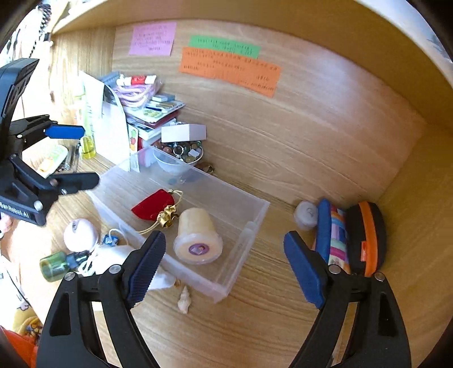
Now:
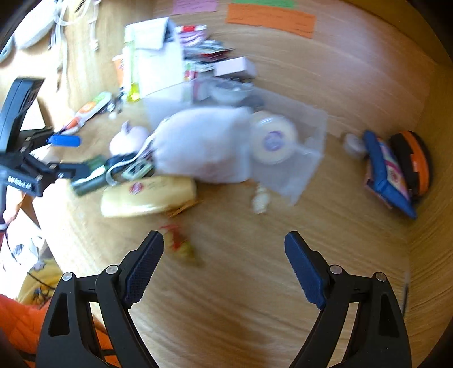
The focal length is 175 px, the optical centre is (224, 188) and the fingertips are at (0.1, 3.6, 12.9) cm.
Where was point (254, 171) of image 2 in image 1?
[184, 272]
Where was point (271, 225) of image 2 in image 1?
[194, 322]
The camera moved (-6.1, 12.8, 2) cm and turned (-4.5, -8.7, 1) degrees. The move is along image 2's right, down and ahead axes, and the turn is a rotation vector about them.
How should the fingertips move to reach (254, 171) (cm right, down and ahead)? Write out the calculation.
In image 1: (184, 272)
Lens distortion: too large to triangulate
Estimated depth ≈ 21.6 cm
Right of the camera = (x - centre x) · depth / focal length = (254 - 224) · 21.6 / 175 = 3.7 cm
Down from the camera = (y - centre y) · depth / focal length = (171 - 188) · 21.6 / 175 = -2.1 cm
Offset = (right, down, depth) - fingertips = (3.7, -2.1, 21.6) - (0.1, 3.6, 12.9) = (3.6, -5.7, 8.7) cm
Would closing now pinch that exact spot? no
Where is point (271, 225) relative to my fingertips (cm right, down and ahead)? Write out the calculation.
In image 1: (194, 322)
Lens distortion: too large to triangulate
Estimated depth ≈ 18.3 cm
Right of the camera ≈ 5.2 cm
Down from the camera ≈ 4.0 cm
Offset = (right, down, depth) - fingertips = (5.2, 4.0, 18.3) - (0.1, 3.6, 12.9) = (5.1, 0.4, 5.4) cm
Would closing now pinch that exact spot? no
